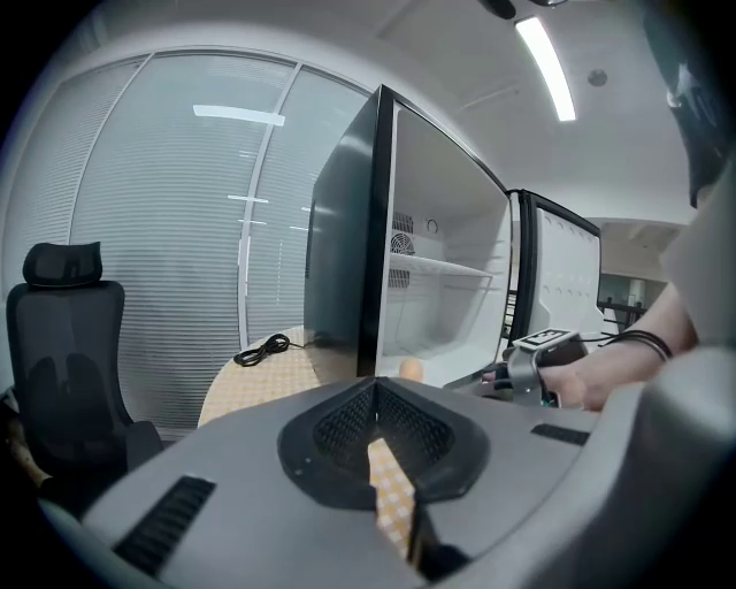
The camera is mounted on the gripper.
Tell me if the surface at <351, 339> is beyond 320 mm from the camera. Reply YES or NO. NO
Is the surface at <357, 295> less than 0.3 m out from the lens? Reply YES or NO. YES
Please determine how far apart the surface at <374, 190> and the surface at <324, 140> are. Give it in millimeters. The Euclidean distance from the surface at <374, 190> to the surface at <324, 140> measures 1029 mm.
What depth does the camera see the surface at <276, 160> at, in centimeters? Relative to the camera, the surface at <276, 160> sits at a depth of 67.9 cm.
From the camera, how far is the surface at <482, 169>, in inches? The surface at <482, 169> lies at roughly 10.2 in from the camera.
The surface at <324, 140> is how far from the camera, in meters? The distance between the lens and the surface at <324, 140> is 0.782 m.
